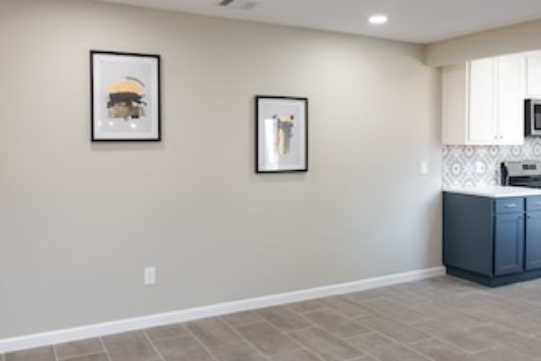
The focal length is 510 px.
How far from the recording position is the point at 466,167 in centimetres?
561

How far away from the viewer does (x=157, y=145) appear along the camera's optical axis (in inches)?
152

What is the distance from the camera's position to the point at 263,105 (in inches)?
169

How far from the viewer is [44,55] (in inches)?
136

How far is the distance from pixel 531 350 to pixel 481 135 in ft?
7.91

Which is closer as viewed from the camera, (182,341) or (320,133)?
(182,341)

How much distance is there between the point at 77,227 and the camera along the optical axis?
3.63 m

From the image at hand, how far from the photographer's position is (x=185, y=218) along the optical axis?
13.2 ft

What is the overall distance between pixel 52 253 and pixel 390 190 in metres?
3.11

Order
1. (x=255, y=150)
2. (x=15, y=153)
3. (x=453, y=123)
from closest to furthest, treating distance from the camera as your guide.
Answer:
(x=15, y=153) < (x=255, y=150) < (x=453, y=123)

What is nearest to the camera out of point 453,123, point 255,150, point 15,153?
point 15,153

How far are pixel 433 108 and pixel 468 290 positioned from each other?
1.86m

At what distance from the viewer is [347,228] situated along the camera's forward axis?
4.80 m

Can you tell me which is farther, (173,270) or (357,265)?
(357,265)

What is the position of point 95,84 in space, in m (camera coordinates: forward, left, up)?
(3.61, 1.25, 0.70)

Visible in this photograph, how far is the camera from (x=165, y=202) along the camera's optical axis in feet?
12.9

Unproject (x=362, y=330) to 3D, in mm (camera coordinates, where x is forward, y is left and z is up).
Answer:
(3839, -687, -1112)

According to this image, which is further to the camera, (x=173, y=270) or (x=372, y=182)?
(x=372, y=182)

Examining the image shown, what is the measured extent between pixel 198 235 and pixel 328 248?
1.29m

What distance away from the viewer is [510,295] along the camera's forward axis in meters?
4.68

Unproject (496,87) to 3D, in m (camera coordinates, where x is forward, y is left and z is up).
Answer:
(5.26, -2.39, 0.99)

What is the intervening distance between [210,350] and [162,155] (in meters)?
1.46

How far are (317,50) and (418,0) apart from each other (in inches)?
46.4
